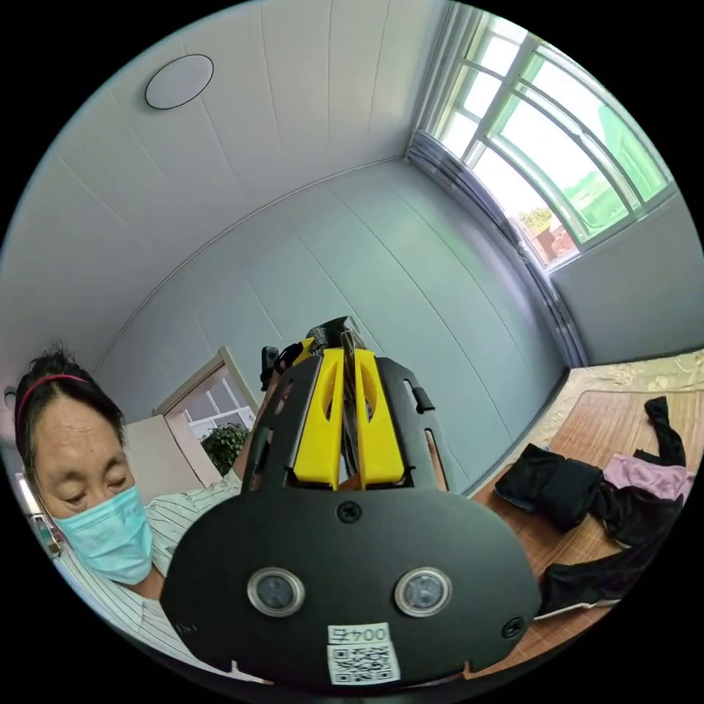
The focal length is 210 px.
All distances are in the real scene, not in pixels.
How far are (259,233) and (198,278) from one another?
844mm

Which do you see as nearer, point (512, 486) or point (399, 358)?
point (512, 486)

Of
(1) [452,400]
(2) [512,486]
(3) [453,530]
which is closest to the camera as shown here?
(3) [453,530]

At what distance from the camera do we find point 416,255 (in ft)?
6.139

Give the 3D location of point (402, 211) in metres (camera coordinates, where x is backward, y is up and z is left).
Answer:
(-1.934, 1.641, -0.599)

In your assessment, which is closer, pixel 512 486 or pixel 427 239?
pixel 512 486

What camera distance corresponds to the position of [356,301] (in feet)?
5.941

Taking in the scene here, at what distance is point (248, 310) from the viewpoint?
70.05 inches

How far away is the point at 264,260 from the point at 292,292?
19.86 inches

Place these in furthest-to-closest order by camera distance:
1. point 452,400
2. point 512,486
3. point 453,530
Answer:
point 452,400 → point 512,486 → point 453,530

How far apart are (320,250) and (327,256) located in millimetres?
99

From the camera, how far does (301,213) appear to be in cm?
191.2

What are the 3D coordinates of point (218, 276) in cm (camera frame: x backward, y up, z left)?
(-181.0, 85.5, 139.0)

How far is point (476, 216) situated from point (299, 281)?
7.439 ft

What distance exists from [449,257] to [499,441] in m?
2.022

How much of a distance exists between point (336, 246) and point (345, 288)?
476 millimetres

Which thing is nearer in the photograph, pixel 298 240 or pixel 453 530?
pixel 453 530

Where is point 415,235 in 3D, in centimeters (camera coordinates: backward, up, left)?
(-189.7, 128.7, -69.6)

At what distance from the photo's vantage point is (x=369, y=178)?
1996 millimetres

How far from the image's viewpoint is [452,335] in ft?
5.924

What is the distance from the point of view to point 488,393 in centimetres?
176.9

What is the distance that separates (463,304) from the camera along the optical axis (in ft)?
6.022

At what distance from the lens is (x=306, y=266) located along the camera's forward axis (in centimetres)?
183.7
